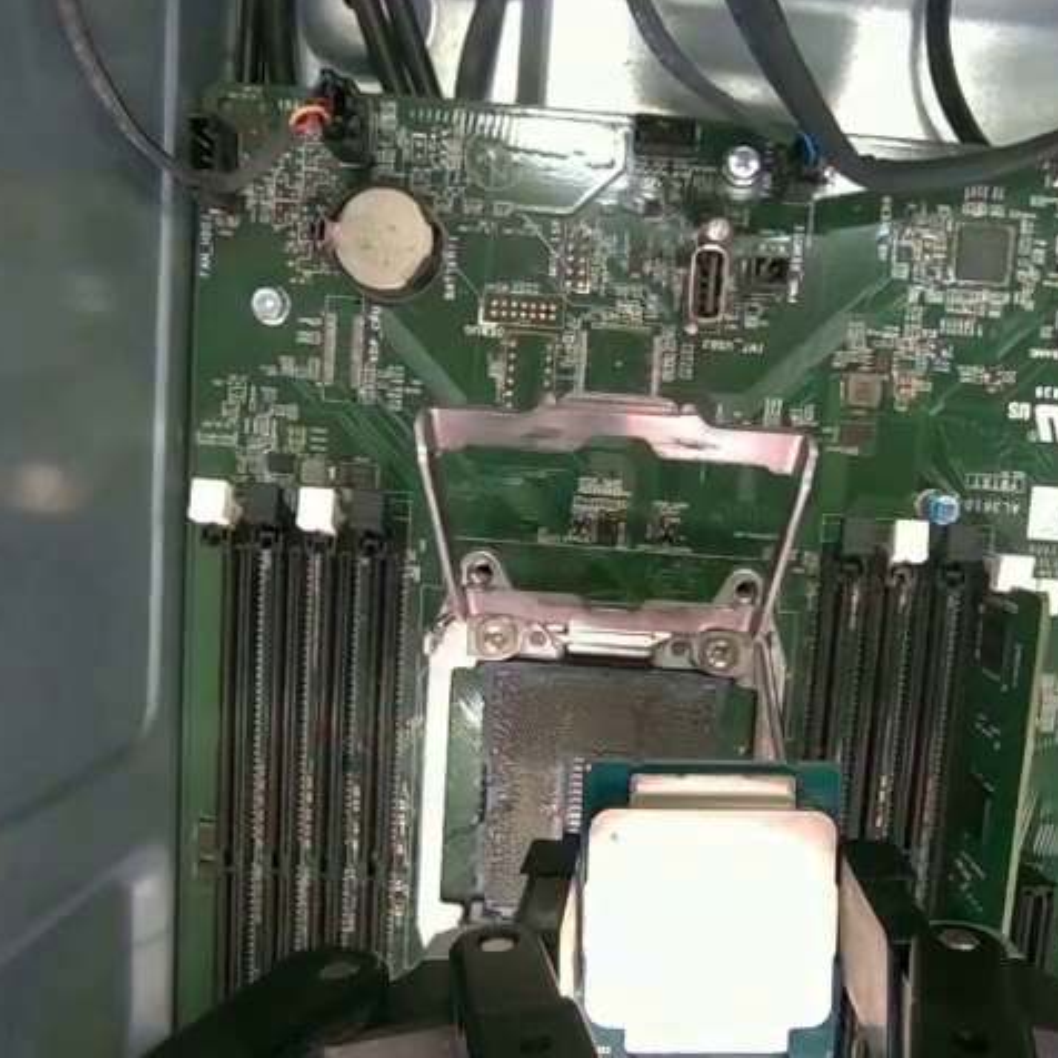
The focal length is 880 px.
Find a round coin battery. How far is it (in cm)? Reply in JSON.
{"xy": [385, 238], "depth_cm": 17.7}
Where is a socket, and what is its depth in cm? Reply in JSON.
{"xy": [543, 732], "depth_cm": 18.8}
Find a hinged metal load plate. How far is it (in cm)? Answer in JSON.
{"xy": [621, 436], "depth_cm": 18.8}
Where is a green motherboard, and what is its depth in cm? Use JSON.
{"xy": [952, 392], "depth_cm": 18.9}
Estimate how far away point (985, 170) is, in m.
0.177
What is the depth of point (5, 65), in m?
0.131
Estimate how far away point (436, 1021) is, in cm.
9.7
